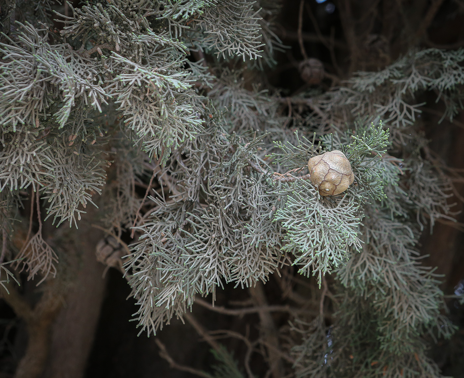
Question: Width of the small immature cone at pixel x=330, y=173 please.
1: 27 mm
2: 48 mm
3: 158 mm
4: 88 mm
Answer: 1

